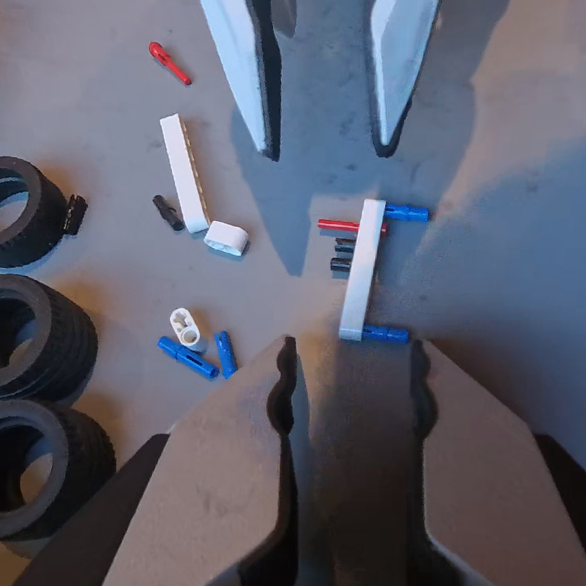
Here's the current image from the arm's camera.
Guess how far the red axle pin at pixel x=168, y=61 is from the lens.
around 23.1 cm

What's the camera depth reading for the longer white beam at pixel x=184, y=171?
around 19.7 cm

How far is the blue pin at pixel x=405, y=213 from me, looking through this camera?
around 17.0 cm

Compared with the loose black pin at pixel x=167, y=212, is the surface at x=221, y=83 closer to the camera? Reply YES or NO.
NO

